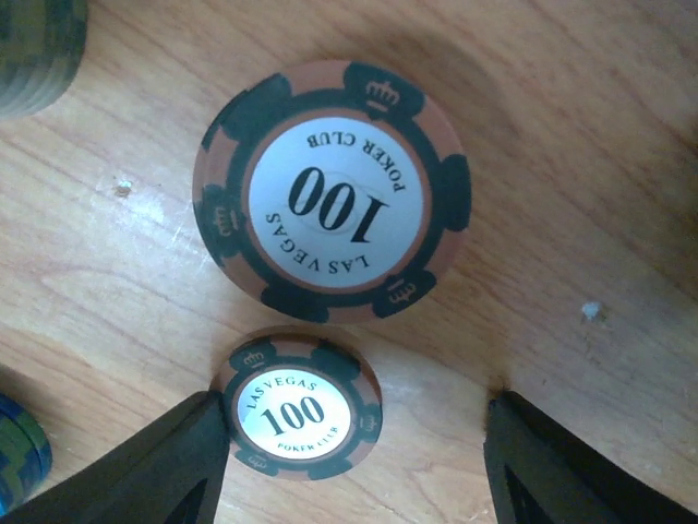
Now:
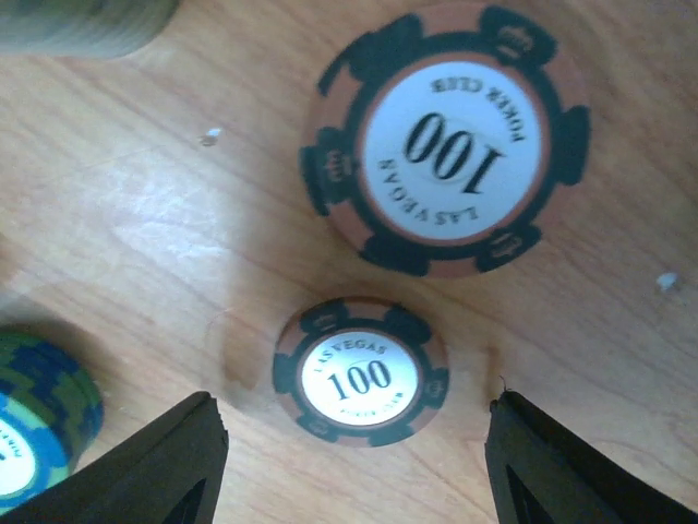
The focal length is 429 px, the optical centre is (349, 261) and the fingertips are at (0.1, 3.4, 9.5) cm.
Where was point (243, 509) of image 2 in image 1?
out of view
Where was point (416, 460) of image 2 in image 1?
[361, 491]
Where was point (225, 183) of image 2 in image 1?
[142, 231]
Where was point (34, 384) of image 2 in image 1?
out of view
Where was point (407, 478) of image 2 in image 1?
[356, 509]
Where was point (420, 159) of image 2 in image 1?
[305, 212]
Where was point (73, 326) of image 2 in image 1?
[12, 372]
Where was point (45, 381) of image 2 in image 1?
out of view
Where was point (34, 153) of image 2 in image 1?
out of view
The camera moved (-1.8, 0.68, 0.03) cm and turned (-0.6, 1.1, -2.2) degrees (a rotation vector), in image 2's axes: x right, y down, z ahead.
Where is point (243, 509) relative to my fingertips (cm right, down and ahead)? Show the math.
Same point in image 1: out of view, so can't triangulate
Estimated depth: about 11.8 cm
Right of the camera = (x - centre x) * depth / focal length = (243 - 349) * 11.8 / 429 = -2.9 cm
Down from the camera = (y - centre y) * depth / focal length = (509 - 261) * 11.8 / 429 = 6.8 cm
Offset = (right, down, depth) - fingertips = (-2.9, 6.8, 11.8) - (0.1, 3.4, 9.5) = (-3.0, 3.4, 2.3) cm
Would closing now pinch that exact spot? no
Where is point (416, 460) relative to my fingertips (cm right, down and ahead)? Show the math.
Same point in image 1: (361, 491)
Lens distortion: small
Corrected for the turn = (361, 491) rotated by (0.6, -1.1, 2.2) degrees = (344, 485)
Disparity in x = 344 - 416 = -72 px
Pixels from centre = 344 - 349 = -5 px
Depth = (focal length * move right - pixels from centre * move ahead) / disparity = (429 * (-1.8) - (-5) * 0.03) / (-72) = (-772.2 - (-0.15)) / (-72) = -772.05 / (-72) = 10.7 cm
Right of the camera = (x - centre x) * depth / focal length = (416 - 349) * 10.7 / 429 = 1.7 cm
Down from the camera = (y - centre y) * depth / focal length = (460 - 261) * 10.7 / 429 = 5.0 cm
Offset = (right, down, depth) - fingertips = (1.7, 5.0, 10.7) - (0.1, 3.4, 9.5) = (1.6, 1.6, 1.2) cm
Would closing now pinch that exact spot? no
